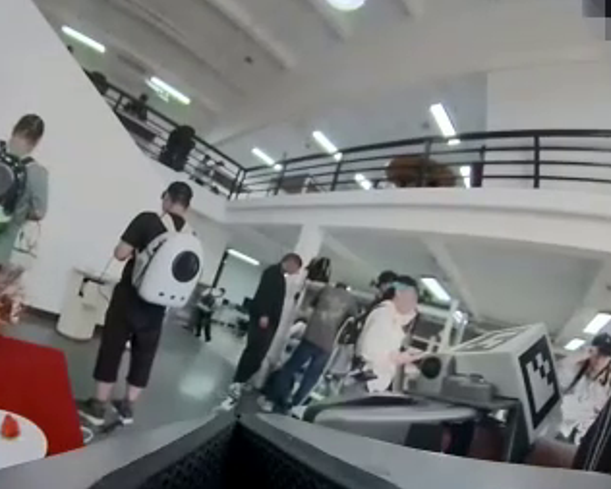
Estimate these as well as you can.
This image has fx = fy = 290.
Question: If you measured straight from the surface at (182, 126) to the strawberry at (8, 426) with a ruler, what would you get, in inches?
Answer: about 218.1 in

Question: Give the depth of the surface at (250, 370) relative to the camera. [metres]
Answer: about 3.203 m

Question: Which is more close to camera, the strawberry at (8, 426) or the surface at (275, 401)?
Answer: the strawberry at (8, 426)

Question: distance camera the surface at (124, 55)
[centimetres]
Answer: about 479.8 cm

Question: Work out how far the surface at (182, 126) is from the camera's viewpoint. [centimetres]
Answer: about 488.0 cm

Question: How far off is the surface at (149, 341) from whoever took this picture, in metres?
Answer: about 1.551 m

